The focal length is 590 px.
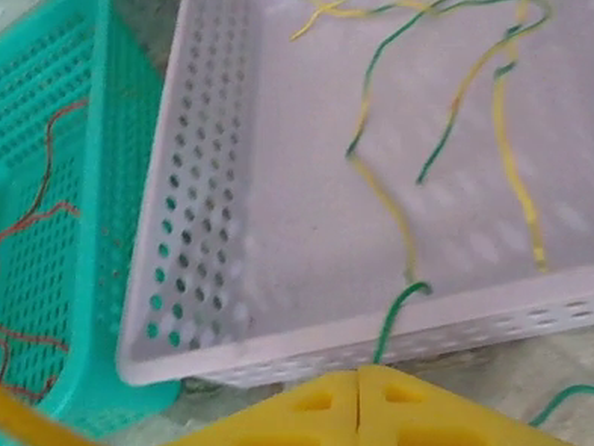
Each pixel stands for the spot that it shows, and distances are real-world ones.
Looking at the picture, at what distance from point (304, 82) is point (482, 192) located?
17.1 centimetres

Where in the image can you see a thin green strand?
[390,324]

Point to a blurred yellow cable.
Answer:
(2, 395)

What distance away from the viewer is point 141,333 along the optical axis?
29.6cm

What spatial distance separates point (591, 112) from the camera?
28.9 cm

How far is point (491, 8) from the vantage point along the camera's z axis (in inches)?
14.00

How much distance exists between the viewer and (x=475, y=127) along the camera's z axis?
32.6cm

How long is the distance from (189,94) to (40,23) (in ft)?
0.613

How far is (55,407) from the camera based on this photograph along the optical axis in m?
0.262

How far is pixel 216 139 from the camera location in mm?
390

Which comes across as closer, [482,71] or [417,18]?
[482,71]

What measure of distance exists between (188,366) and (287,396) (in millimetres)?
189

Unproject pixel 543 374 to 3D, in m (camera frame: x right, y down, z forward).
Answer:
(0.109, 0.067, 0.258)

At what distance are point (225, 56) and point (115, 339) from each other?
0.721 feet

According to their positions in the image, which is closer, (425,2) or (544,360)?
(544,360)

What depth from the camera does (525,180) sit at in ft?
0.972

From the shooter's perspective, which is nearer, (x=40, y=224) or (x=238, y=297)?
(x=238, y=297)

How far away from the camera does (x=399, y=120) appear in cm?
35.8

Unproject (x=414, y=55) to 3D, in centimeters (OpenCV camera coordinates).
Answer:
(7.7, -11.0, 37.5)

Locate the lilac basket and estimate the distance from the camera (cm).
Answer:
(213, 115), 39.4 cm
